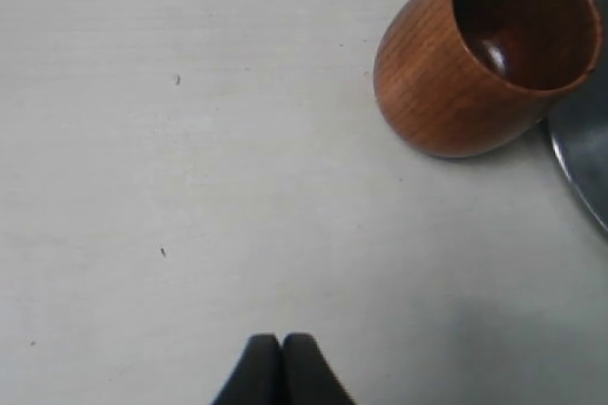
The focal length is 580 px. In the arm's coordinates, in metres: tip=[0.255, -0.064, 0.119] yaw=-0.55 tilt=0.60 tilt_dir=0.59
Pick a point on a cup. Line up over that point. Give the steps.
Cup: pixel (446, 98)
Spot straight below the gripper: (194, 354)
Gap right in the picture ≈ 0.087 m
Gap up in the picture ≈ 0.099 m
Picture right, in the arm's axes = (cos(yaw), sin(yaw)) = (cos(-0.55), sin(-0.55)) = (0.853, -0.523)
Picture up, in the arm's axes = (-sin(yaw), cos(yaw)) = (0.523, 0.853)
Move = gap right × picture right + gap up × picture up = 0.087 × (0.853, -0.523) + 0.099 × (0.523, 0.853) = (0.126, 0.039) m
New position = tip + move = (0.255, -0.064) + (0.126, 0.039) = (0.381, -0.025) m
Distance to move = √(0.126² + 0.039²) = 0.132 m
Already lined up (within 0.02 m)? 0.132 ≥ 0.02, so no
